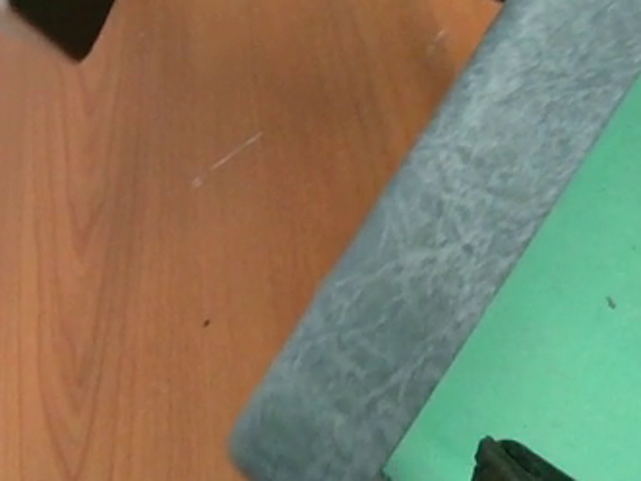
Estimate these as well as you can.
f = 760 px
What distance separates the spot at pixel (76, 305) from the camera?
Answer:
roughly 29.5 centimetres
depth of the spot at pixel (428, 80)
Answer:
roughly 24.5 centimetres
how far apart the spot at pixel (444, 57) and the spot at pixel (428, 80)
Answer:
roughly 0.9 centimetres
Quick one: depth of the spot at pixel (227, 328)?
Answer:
roughly 25.0 centimetres
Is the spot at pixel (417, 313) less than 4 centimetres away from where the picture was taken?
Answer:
nope
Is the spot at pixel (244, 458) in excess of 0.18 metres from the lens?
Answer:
nope
